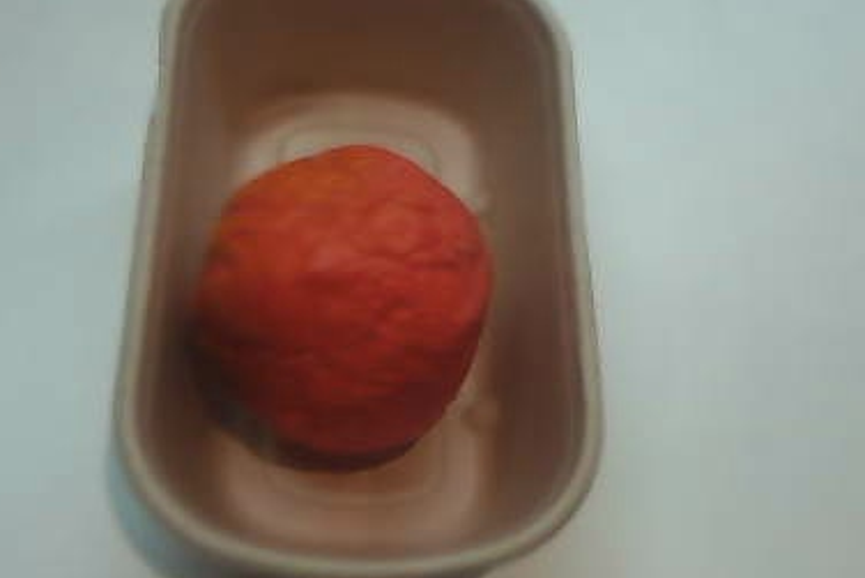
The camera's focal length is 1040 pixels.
<question>Teleop here, how wide is the orange at (346,277) so I can set the jaws?
a) 14.6 cm
b) 31.8 cm
c) 6.7 cm
d) 3.1 cm</question>
<answer>c</answer>
<question>Based on this photo, what's the distance between the orange at (346,277) and the lunchbox at (304,44)?
a) 11.6 cm
b) 38.9 cm
c) 71.2 cm
d) 21.3 cm</question>
<answer>a</answer>
<question>What's nearer the camera in this picture, the orange at (346,277) or the lunchbox at (304,44)?
a) the lunchbox
b) the orange</question>
<answer>b</answer>
